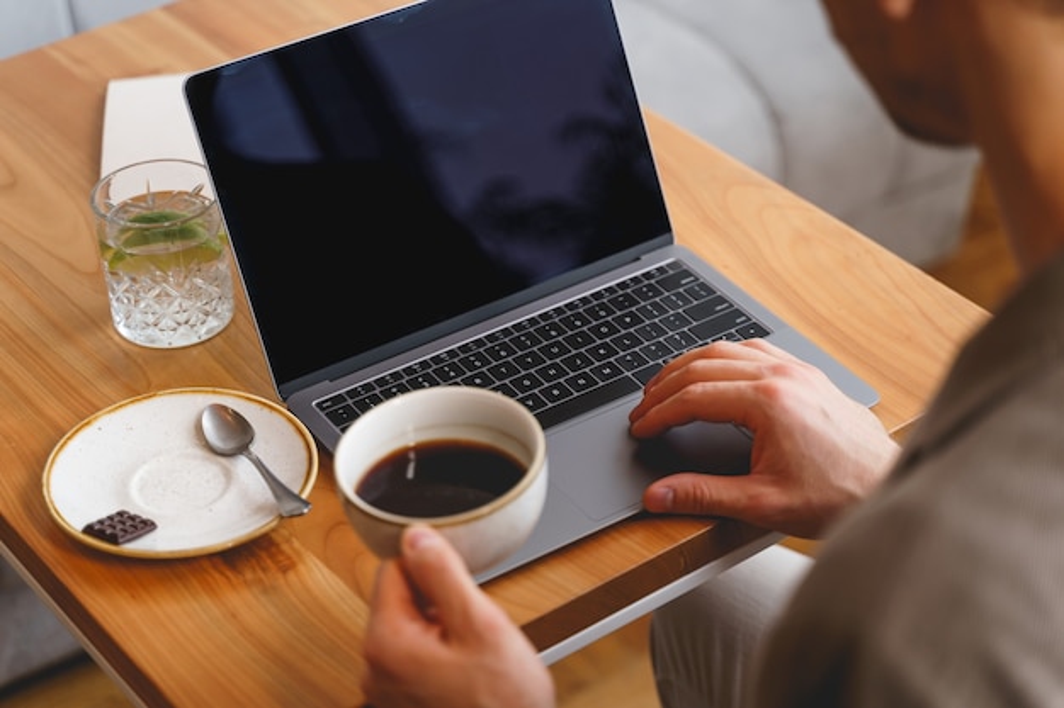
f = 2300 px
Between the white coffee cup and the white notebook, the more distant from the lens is the white notebook.
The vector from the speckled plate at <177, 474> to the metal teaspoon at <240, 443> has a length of 0.04 meters.
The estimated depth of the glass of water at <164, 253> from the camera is 1.35 meters.
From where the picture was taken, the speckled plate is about 1.26 meters away.
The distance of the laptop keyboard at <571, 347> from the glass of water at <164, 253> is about 0.24 meters.
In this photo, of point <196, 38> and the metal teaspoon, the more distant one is point <196, 38>.
